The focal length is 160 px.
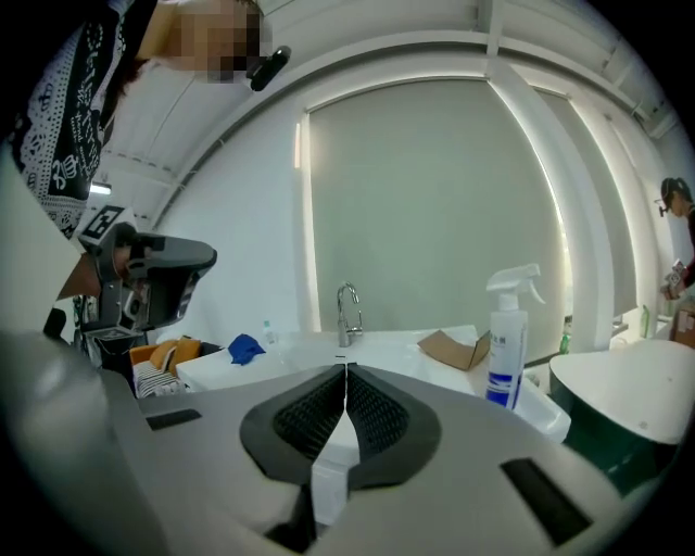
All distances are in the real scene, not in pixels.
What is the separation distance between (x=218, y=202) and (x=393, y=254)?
150.5 centimetres

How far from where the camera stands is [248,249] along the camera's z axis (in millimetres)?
937

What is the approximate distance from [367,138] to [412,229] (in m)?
0.695

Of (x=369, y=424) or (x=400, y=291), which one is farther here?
(x=400, y=291)

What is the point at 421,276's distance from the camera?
0.766 meters

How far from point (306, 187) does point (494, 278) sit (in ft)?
3.648

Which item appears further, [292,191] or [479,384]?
[292,191]

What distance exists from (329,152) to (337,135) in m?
0.162

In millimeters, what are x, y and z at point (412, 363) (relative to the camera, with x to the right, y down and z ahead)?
(204, 255, 470)

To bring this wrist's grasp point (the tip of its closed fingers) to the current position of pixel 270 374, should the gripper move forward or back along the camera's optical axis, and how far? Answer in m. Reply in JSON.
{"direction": "forward", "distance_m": 0.366}

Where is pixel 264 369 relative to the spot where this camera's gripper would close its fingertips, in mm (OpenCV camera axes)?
(-291, 252, 393)

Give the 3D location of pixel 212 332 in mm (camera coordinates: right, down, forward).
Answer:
(-1153, 416, 1108)

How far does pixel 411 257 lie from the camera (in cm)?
78.3

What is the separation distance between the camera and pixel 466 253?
27.34 inches

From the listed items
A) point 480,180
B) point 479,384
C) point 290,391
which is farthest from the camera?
point 480,180

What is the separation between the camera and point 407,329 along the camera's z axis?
0.787 meters

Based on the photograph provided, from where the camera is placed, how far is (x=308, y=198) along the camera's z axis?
3.177 feet

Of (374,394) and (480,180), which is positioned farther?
(480,180)

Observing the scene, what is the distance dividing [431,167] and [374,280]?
71.5 centimetres

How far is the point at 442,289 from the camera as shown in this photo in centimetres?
73.4

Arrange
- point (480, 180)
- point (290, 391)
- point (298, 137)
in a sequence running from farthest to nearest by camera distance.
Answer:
point (298, 137), point (480, 180), point (290, 391)

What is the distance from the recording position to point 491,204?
638mm

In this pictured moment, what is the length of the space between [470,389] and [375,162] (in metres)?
1.115

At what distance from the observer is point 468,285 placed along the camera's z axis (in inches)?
27.29

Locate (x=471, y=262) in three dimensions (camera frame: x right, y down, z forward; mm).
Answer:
(609, -107, 687)

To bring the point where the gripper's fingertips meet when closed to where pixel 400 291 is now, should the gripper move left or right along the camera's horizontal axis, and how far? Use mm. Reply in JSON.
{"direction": "right", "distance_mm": 269}

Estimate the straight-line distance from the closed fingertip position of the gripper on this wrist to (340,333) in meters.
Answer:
0.562
